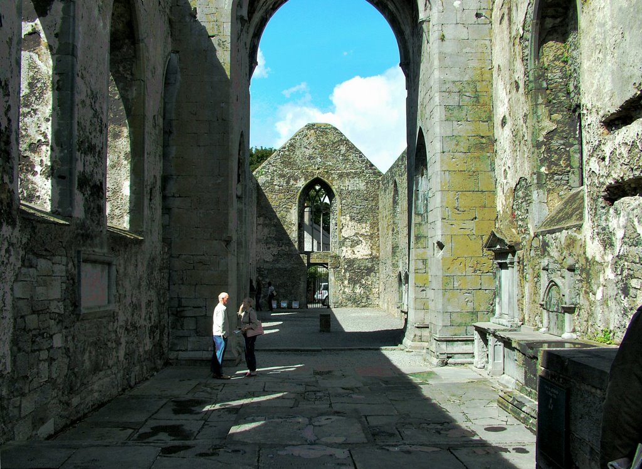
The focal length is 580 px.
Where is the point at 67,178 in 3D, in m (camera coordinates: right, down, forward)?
(-2.57, -0.57, 5.88)

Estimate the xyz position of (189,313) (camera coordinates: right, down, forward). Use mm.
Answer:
(-2257, 1357, 9961)

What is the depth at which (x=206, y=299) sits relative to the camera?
9.97 m

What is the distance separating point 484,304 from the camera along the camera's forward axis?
10.3 meters

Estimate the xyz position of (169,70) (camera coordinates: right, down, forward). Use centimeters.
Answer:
(-270, -293, 1034)

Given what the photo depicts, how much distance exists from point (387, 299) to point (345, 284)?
3450 mm

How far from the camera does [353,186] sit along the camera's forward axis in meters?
28.7

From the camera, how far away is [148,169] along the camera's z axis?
9016 mm

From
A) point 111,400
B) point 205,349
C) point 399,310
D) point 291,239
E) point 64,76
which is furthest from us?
point 291,239

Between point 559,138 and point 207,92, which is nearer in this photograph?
point 559,138

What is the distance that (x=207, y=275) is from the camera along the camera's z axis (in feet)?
32.9

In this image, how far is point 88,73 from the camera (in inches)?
249

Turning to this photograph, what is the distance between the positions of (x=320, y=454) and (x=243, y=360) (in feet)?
21.2

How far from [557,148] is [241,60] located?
710cm

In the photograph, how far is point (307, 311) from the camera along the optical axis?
1027 inches

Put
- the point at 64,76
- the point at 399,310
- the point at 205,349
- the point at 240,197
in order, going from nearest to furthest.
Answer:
the point at 64,76 → the point at 205,349 → the point at 240,197 → the point at 399,310

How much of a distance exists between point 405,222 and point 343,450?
52.7 ft

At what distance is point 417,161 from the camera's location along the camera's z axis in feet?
41.9

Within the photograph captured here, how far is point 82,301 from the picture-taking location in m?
6.06

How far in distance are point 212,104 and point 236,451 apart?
7.16 m

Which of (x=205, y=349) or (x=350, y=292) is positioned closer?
(x=205, y=349)

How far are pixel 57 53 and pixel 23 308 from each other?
2668mm

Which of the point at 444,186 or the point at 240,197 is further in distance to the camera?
the point at 240,197
